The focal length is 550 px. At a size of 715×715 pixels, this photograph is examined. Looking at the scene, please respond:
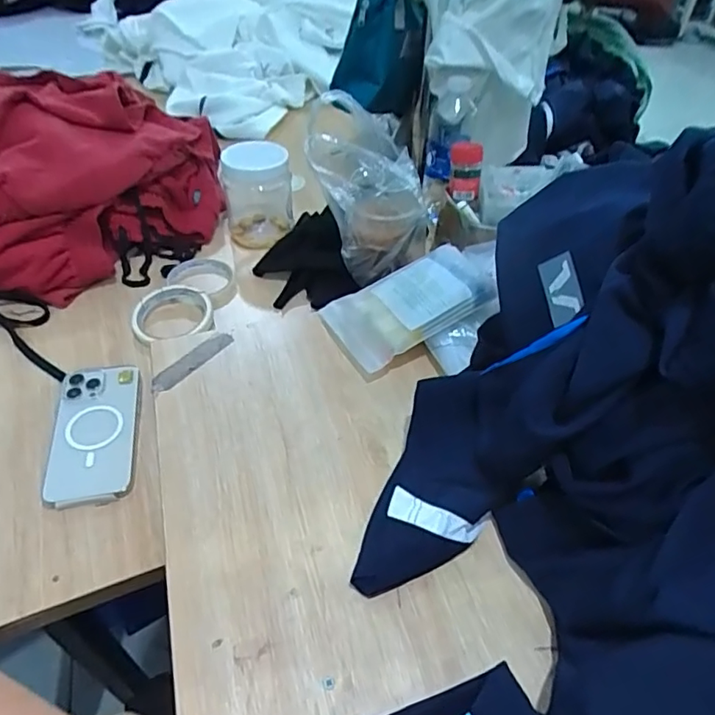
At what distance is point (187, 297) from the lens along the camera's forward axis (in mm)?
696

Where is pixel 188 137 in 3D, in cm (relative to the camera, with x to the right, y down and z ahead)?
(-24.5, -31.9, 79.8)

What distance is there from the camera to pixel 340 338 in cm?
59.6

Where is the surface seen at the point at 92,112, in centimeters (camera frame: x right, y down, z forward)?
(-35.2, -32.5, 73.0)

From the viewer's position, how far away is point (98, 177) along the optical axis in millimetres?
701

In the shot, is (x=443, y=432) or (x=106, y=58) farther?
(x=106, y=58)

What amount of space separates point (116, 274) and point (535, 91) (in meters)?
0.61

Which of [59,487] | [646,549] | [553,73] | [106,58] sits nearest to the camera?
[646,549]

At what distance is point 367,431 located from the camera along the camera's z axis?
0.52 metres

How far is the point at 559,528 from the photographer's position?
0.42 m

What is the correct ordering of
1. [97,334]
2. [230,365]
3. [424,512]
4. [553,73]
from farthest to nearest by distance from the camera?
1. [553,73]
2. [97,334]
3. [230,365]
4. [424,512]

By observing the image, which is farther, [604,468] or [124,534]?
[124,534]

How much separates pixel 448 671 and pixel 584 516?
0.15 meters

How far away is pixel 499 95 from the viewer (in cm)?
79.0

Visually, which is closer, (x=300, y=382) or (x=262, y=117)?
(x=300, y=382)

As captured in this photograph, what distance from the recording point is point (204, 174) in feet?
2.63

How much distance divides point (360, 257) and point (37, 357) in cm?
39.6

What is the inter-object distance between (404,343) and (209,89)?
2.651 ft

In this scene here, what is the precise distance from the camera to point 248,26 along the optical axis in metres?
1.21

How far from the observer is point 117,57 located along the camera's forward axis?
1.25 m

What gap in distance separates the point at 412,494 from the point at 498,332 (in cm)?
16.0

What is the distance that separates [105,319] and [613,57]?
160.2cm

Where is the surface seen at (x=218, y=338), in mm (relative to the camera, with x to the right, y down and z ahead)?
(-151, -20, 598)
